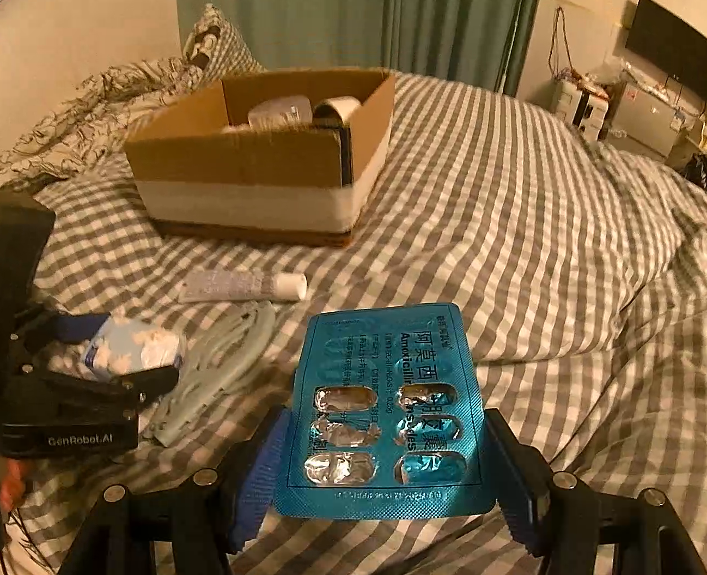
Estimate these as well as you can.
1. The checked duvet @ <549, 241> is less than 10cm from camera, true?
no
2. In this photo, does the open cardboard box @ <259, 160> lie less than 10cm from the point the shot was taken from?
no
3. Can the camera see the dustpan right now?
no
